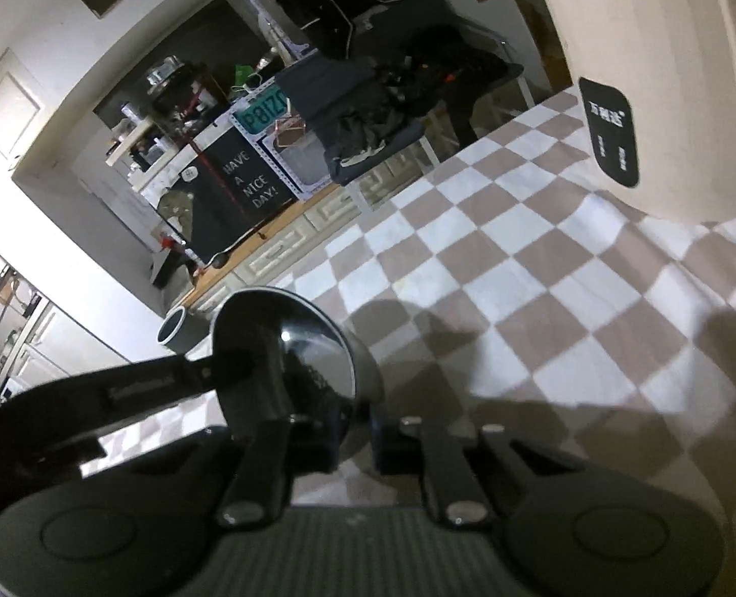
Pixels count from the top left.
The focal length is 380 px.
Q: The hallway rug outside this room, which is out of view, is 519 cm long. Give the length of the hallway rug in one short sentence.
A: The hallway rug is 519 cm long.
Q: Camera distance of the spot at pixel [304, 358]? Round it.
A: 0.2 m
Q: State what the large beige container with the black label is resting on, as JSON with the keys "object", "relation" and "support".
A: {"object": "large beige container with a black label", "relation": "on", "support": "checkered tablecloth"}
Q: Can you tell how far the point at [299, 58] is from the camera? Round it.
A: 1.4 m
Q: Camera-to-point at [278, 17] range? Round it.
A: 1.3 m
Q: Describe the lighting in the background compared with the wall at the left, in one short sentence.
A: The wall at the left is brightly lit, while much of the background is dim.
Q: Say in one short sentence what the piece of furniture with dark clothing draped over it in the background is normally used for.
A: It is a chair, normally used for sitting on.
